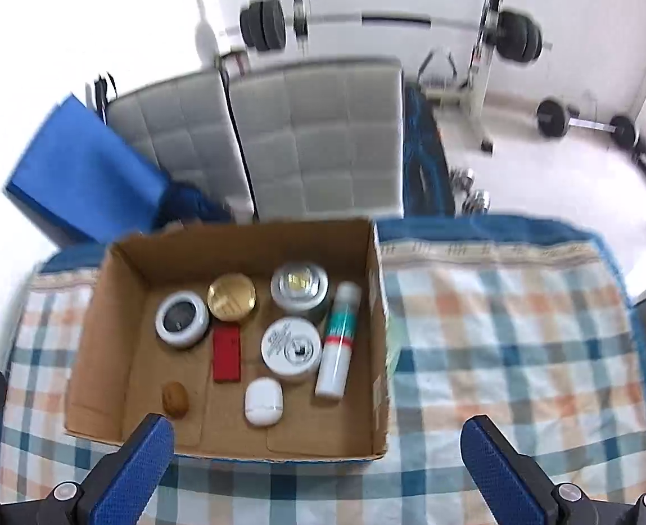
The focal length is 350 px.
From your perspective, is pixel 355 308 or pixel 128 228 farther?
pixel 128 228

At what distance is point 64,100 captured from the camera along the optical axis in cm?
57.4

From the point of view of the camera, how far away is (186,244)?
0.420 meters

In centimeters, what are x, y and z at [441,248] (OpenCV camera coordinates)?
(16.1, -2.3, 45.4)

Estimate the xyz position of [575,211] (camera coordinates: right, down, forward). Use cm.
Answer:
(135.0, -33.6, 148.3)

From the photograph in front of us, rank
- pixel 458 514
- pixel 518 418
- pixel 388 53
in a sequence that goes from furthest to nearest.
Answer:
pixel 388 53 → pixel 518 418 → pixel 458 514

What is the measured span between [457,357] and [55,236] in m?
0.862

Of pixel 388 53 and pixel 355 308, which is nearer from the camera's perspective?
pixel 355 308

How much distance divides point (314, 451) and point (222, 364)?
147 millimetres

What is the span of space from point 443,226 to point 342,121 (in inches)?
16.38

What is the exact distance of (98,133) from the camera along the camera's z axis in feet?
2.255

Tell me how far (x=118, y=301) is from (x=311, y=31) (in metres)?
1.939

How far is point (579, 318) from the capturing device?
38.1 centimetres

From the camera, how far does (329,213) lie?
949 mm

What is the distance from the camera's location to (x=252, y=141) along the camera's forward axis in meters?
0.776

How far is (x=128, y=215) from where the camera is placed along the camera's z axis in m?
0.785

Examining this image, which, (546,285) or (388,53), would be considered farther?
(388,53)

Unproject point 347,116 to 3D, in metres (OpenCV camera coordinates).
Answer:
(0.056, -0.341, 0.749)

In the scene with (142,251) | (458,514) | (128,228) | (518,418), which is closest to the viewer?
(458,514)

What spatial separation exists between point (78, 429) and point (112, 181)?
676 millimetres

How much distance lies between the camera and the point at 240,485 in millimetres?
302

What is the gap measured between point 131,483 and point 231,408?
1.003 ft

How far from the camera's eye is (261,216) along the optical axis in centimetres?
93.8
